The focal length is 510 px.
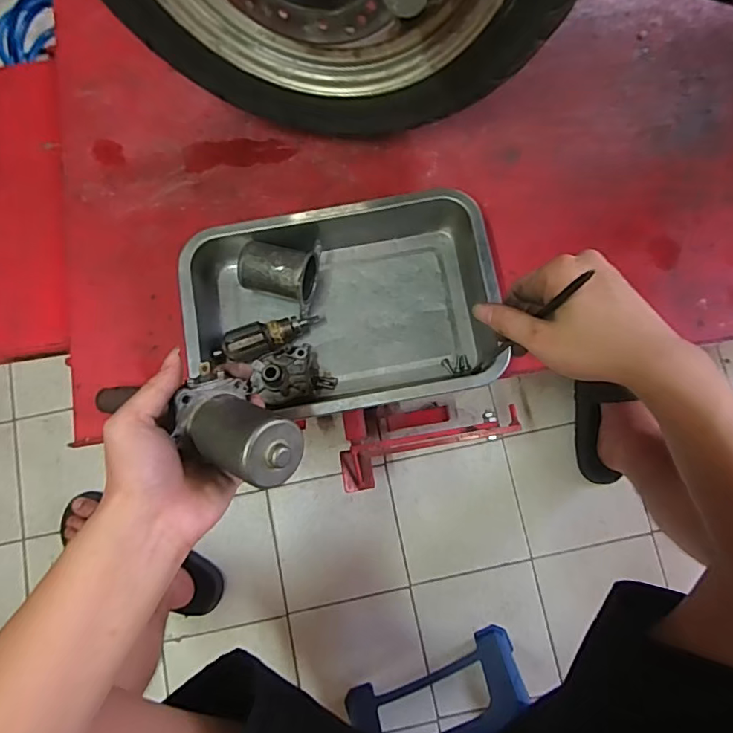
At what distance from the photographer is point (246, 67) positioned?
0.533m

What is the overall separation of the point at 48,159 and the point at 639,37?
708 millimetres

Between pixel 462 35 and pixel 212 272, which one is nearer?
pixel 462 35

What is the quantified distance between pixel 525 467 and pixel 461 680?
346 millimetres

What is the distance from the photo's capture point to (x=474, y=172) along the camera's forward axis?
0.596m

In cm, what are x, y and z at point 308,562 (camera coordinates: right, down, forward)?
(-9.2, 31.9, 81.3)

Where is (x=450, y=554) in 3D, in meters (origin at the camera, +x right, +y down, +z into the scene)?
(0.137, 0.309, 0.809)

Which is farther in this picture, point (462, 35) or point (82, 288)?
point (82, 288)

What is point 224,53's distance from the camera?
0.525 meters

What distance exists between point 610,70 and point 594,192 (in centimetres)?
16.9

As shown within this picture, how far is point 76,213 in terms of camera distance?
0.609 meters

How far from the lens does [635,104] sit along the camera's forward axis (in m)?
0.611

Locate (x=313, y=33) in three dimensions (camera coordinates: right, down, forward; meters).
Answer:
(-0.044, -0.283, 0.468)

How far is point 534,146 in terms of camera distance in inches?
23.28

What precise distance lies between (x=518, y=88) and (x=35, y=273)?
1.916 ft

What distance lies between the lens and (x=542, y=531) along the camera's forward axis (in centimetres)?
79.9

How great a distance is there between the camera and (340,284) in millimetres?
570

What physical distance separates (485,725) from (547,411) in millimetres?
471

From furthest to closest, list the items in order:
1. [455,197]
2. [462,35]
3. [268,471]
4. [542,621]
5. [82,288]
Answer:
[542,621]
[82,288]
[455,197]
[462,35]
[268,471]

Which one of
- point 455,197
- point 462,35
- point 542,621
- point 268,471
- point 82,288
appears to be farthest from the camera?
point 542,621

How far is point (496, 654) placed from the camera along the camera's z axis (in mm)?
690

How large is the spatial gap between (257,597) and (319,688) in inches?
6.55

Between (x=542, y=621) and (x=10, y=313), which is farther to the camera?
(x=542, y=621)
